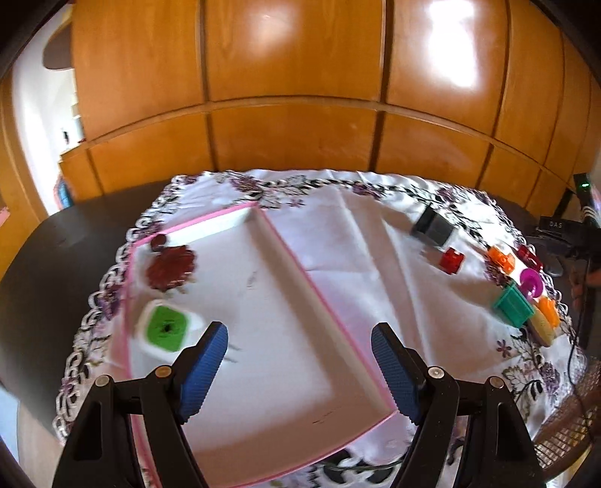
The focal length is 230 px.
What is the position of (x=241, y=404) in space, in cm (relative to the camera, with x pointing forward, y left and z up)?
(15.5, 4.6, -11.4)

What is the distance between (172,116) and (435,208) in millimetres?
590

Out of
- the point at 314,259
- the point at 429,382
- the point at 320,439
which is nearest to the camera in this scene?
the point at 429,382

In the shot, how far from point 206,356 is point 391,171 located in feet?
1.906

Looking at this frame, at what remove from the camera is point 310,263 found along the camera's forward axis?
0.269 m

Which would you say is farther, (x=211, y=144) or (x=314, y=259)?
(x=211, y=144)

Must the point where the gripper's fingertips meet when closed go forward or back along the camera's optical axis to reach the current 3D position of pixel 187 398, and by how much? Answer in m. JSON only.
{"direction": "back", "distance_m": 0.068}

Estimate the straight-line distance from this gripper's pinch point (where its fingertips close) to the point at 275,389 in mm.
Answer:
79

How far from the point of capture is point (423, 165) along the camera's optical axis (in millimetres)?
503

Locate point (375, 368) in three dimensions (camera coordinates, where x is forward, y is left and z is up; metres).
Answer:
(0.181, -0.068, -0.094)

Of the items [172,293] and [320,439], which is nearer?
[320,439]

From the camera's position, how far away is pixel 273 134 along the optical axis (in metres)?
0.444

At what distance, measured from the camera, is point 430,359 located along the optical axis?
0.184 metres

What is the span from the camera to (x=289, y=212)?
339 millimetres

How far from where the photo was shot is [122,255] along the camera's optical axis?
280 mm

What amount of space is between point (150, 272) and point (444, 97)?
0.667 m

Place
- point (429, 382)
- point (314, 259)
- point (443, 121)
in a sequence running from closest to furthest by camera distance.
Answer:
point (429, 382) → point (314, 259) → point (443, 121)

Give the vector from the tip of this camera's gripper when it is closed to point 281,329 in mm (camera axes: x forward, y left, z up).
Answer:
(76, 16, -27)

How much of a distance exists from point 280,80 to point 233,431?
0.540 meters

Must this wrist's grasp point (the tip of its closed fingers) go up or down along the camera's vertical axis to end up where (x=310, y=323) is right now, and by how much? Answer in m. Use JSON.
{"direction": "down", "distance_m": 0.022}

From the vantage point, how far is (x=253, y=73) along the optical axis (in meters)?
0.339

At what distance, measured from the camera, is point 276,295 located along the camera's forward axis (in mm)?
232

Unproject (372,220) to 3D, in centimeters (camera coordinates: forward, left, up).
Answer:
(33.7, -11.2, 6.3)

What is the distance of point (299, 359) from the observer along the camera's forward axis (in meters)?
0.186

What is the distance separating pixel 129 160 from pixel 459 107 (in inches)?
33.16

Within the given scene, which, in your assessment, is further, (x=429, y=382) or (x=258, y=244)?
(x=258, y=244)

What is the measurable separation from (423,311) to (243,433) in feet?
0.704
